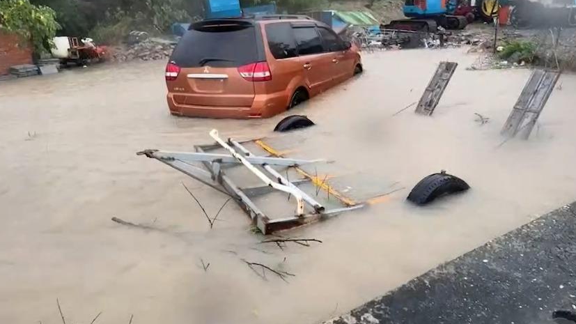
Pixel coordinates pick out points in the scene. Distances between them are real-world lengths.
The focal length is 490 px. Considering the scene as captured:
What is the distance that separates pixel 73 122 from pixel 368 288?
6.67 metres

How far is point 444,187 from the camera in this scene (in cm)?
429

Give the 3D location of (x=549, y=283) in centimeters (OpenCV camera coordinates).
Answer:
(164, 76, 300)

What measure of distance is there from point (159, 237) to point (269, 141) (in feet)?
8.34

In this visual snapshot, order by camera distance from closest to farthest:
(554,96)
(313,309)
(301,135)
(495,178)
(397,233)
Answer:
(313,309) < (397,233) < (495,178) < (301,135) < (554,96)

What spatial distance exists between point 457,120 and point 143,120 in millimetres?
4928

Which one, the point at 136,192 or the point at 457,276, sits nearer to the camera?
the point at 457,276

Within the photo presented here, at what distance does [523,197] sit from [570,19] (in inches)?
662

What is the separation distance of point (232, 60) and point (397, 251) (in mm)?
4054

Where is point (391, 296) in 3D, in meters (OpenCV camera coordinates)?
(0.64, 0.83, 3.00)

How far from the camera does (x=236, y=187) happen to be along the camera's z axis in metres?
4.40

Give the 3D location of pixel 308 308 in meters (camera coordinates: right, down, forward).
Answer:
(0.13, 0.89, 2.99)

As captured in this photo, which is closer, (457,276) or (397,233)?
(457,276)

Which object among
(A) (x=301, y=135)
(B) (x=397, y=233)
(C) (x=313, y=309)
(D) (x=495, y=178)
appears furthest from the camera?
(A) (x=301, y=135)

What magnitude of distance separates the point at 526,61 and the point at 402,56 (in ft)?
14.1

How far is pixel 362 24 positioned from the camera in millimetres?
21515

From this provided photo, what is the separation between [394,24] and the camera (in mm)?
20188

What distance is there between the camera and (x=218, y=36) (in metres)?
6.78

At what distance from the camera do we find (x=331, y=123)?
7.03m

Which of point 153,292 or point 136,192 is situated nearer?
point 153,292

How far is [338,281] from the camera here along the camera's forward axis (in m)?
3.22

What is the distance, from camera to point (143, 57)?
17.0 m

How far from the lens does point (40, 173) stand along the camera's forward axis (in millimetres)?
5701
